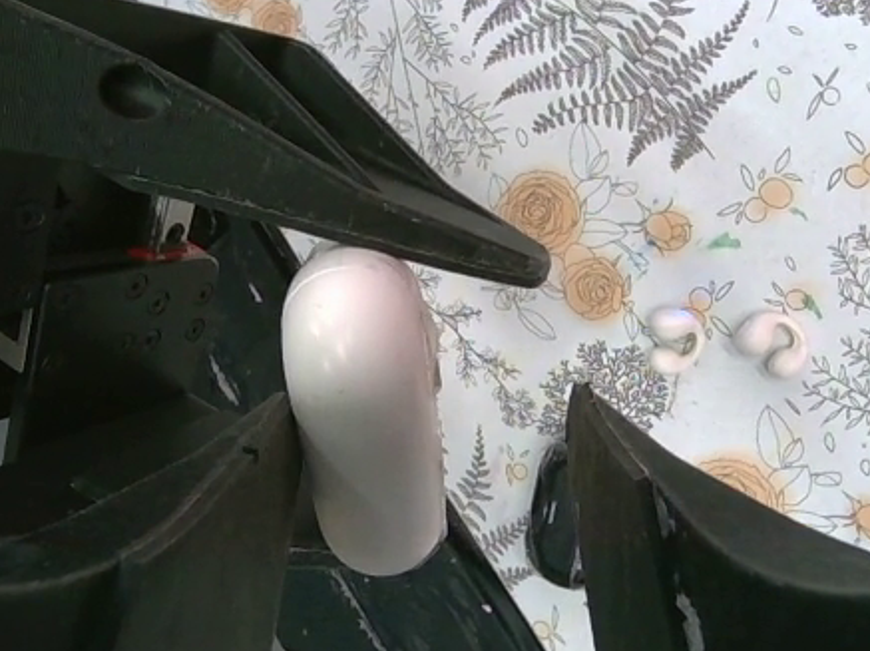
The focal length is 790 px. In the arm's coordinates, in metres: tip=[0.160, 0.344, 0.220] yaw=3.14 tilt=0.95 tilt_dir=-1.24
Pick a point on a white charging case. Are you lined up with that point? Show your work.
White charging case: at (359, 339)
Where the gripper would land if lowered vertically: (435, 409)
Error right in the picture ≈ -0.003 m
Error up in the picture ≈ 0.014 m
Picture right, in the arm's axes = (cos(yaw), sin(yaw)) = (cos(3.14), sin(3.14)) = (-1.000, 0.002)
Picture up, in the arm's axes = (-sin(yaw), cos(yaw)) = (-0.002, -1.000)
Move = error right × picture right + error up × picture up = -0.003 × (-1.000, 0.002) + 0.014 × (-0.002, -1.000) = (0.003, -0.014) m
Goal = tip + move = (0.160, 0.344) + (0.003, -0.014) = (0.163, 0.330) m
Length of the move = √(0.003² + (-0.014)²) = 0.014 m
Lined up (within 0.02 m)? 0.014 < 0.02, so yes
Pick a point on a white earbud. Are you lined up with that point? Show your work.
White earbud: at (757, 339)
Where the gripper would land if lowered vertically: (435, 409)
Error right in the picture ≈ 0.048 m
Error up in the picture ≈ 0.007 m
Picture right, in the arm's axes = (cos(yaw), sin(yaw)) = (cos(3.14), sin(3.14)) = (-1.000, 0.002)
Picture up, in the arm's axes = (-sin(yaw), cos(yaw)) = (-0.002, -1.000)
Move = error right × picture right + error up × picture up = 0.048 × (-1.000, 0.002) + 0.007 × (-0.002, -1.000) = (-0.048, -0.007) m
Goal = tip + move = (0.160, 0.344) + (-0.048, -0.007) = (0.112, 0.337) m
Length of the move = √((-0.048)² + (-0.007)²) = 0.049 m
Lined up (within 0.02 m)? 0.049 ≥ 0.02, so no
